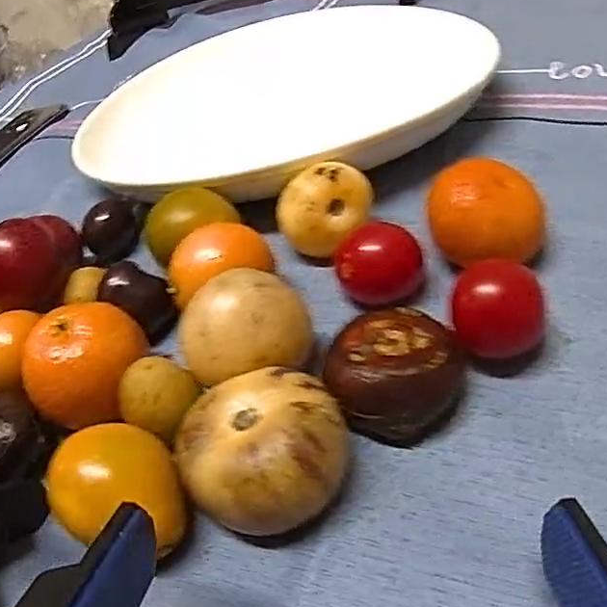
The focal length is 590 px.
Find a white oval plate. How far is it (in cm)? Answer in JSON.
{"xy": [237, 112], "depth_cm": 35.2}
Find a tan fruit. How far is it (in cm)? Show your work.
Position in the image: (263, 443)
Edge pixels: (185, 484), (343, 421)
Apparent span = sqrt((343 - 185)**2 + (484 - 421)**2) = 170 px
Physical span ~ 4.3 cm
Depth = focal length * physical span / apparent span = 590 * 4.3 / 170 = 14.9 cm
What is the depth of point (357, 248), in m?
0.198
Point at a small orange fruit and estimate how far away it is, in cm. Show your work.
Position in the image: (210, 251)
Edge pixels: (168, 277), (263, 238)
Apparent span = sqrt((263 - 168)**2 + (277 - 238)**2) = 103 px
Physical span ~ 3.6 cm
Depth = focal length * physical span / apparent span = 590 * 3.6 / 103 = 20.6 cm
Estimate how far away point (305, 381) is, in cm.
15.4
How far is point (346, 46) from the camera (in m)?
0.387
